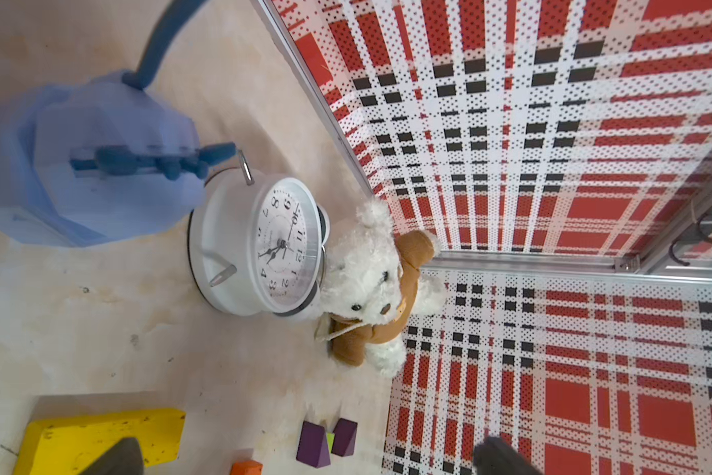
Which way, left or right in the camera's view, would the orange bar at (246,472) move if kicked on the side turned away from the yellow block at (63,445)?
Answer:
left
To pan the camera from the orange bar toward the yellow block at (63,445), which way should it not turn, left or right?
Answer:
right
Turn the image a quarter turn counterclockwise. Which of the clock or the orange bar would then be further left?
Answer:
the clock
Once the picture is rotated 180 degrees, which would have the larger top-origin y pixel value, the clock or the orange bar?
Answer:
the clock
